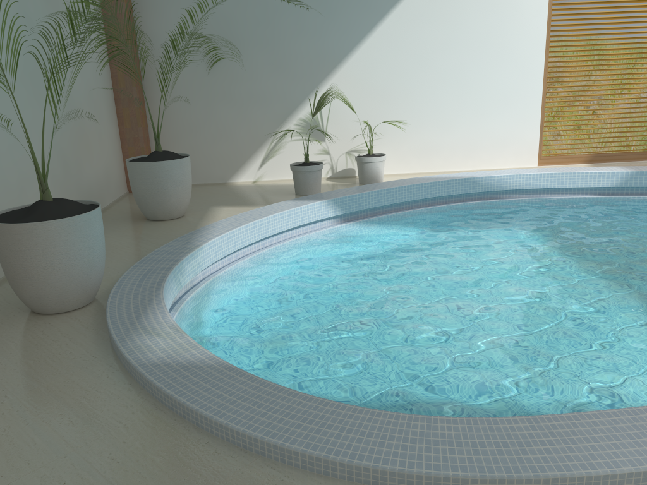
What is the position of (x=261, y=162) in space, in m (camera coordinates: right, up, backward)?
(-0.87, 1.11, -7.80)

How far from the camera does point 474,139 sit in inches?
309

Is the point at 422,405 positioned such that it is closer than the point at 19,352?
Yes

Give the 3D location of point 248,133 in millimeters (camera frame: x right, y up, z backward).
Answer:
(-1026, 1493, -7676)

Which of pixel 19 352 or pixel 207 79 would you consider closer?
pixel 19 352

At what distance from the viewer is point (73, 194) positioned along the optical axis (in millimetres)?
5726

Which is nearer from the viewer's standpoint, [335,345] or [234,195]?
[335,345]

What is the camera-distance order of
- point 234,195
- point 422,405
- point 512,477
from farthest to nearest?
point 234,195 > point 422,405 > point 512,477

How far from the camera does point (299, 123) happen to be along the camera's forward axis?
767cm

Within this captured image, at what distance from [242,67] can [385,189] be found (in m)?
2.58

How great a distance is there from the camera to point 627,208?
6.64 m

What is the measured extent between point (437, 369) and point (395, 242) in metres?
2.55

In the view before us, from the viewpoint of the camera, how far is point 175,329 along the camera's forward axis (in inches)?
123

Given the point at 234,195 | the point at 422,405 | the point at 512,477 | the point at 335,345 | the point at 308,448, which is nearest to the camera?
the point at 512,477

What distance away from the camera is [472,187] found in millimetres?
7188

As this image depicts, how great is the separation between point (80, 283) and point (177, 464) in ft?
5.99

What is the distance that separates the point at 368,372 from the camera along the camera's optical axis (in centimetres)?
325

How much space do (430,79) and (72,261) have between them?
18.4ft

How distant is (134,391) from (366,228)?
3928 mm

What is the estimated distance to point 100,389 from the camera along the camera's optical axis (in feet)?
8.88

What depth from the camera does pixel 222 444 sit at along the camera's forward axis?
2.26 m

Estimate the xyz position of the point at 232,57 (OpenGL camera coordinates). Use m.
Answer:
(-1.19, 2.44, -7.38)

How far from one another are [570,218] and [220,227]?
3.90 m
